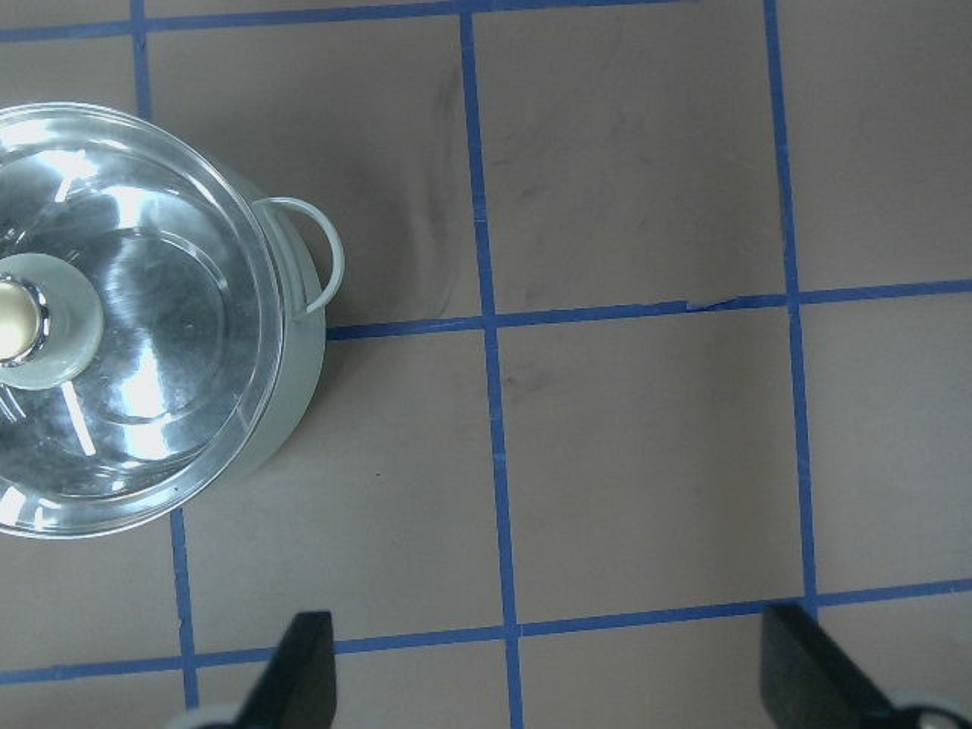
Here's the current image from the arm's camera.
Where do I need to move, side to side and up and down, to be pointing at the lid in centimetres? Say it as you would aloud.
twenty-four centimetres to the left / four centimetres up
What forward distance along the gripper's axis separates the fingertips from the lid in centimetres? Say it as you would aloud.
thirty-three centimetres
